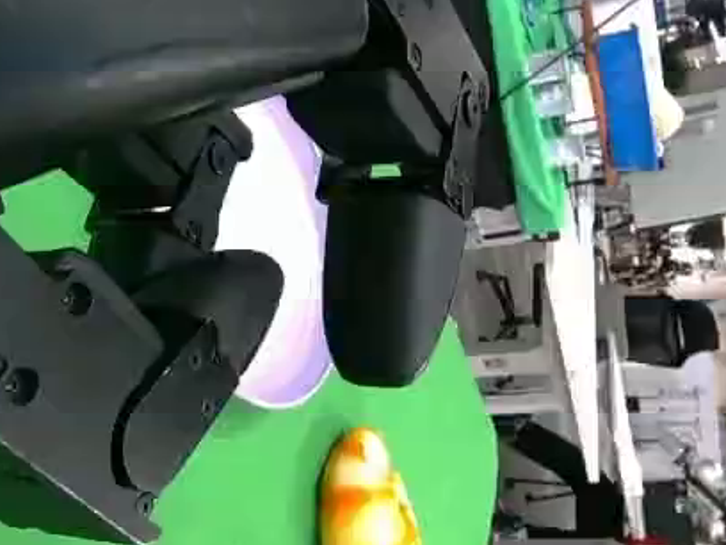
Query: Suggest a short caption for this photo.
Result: Black robotic gripper above a green table
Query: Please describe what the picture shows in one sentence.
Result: Black mechanical fingers hover over a green surface holding a pale, smooth-rimmed item and a yellow-orange object, with a cluttered workspace turned sideways in the background.
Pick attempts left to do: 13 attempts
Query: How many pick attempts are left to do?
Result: There are 13 attempts left to do.
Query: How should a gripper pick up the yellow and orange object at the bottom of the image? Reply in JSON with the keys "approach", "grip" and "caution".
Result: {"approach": "from above, with the fingers open on either side", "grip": "close gently across its narrower side", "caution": "avoid bumping the pale item nearby"}
Query: Find the distance between the spot at column 650, row 312 and the camera. Report lengths in metres. Number only.
Result: 3.10
Query: Camera distance of the point at column 283, row 225 (metres)? Number only.
Result: 0.45
